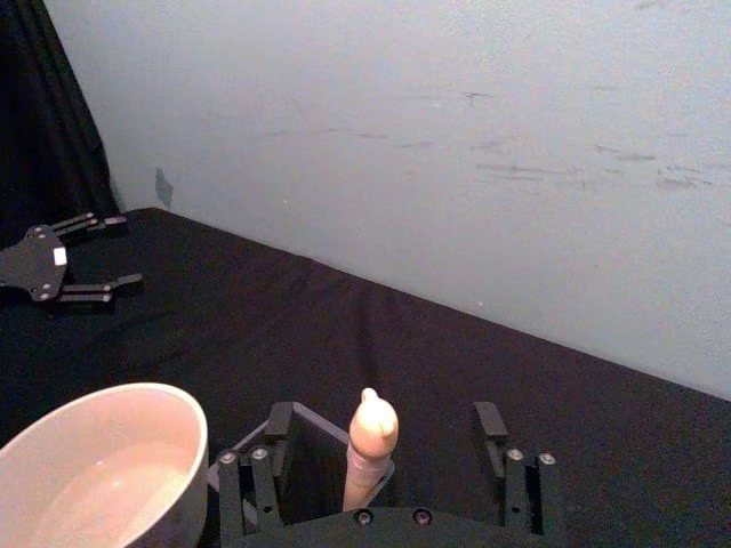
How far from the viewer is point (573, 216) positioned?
0.369 m

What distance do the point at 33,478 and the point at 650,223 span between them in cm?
45.8

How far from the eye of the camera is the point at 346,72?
0.447 metres

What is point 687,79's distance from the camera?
285 millimetres

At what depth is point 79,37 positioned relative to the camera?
0.755 m

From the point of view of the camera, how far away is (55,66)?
2.653 ft

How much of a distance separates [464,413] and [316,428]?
189mm

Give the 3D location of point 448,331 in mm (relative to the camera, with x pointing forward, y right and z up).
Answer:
(447, 85, -57)

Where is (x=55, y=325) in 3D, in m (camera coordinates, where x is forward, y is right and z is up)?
(0.515, -0.356, -0.060)

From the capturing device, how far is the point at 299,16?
1.487ft

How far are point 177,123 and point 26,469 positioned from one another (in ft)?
1.781

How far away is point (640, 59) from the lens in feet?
0.968

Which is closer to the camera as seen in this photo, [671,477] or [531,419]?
[671,477]

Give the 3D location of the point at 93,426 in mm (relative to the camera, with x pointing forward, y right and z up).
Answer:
(305, -185, -104)

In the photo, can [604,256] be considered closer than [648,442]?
No

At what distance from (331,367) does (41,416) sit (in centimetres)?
25.7

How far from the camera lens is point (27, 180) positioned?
0.868m

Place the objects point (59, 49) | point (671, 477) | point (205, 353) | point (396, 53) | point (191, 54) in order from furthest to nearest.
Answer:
point (59, 49) > point (191, 54) > point (205, 353) > point (396, 53) > point (671, 477)

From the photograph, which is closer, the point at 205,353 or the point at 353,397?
the point at 353,397

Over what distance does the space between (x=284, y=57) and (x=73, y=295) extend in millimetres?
323

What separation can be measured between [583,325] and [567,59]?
0.226 metres

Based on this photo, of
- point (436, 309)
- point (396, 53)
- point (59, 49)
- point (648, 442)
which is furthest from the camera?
point (59, 49)

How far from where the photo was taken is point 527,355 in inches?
16.09
